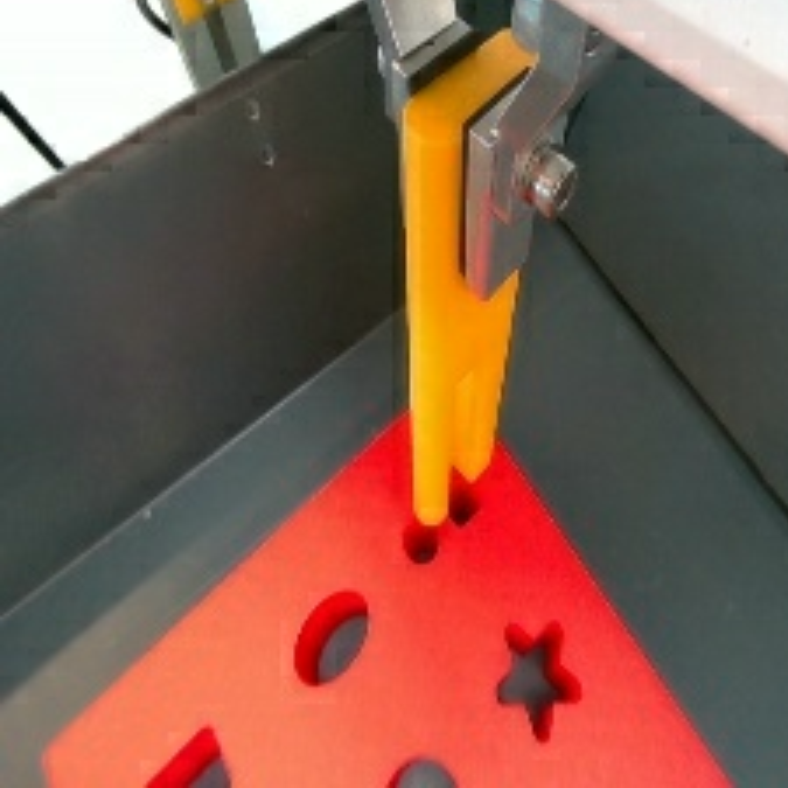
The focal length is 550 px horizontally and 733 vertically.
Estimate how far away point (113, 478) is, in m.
0.309
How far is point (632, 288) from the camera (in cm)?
36.8
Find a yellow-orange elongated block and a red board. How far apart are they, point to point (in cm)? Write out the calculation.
Yellow-orange elongated block: at (460, 341), depth ≈ 17.1 cm
Red board: at (236, 681), depth ≈ 24.4 cm
Offset across the image ≈ 15.1 cm
Depth offset = 24.4 − 17.1 = 7.3 cm
Total distance = √(offset across the image² + depth offset²) = √(15.1² + 7.3²) = 16.8 cm
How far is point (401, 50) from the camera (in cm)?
12.3
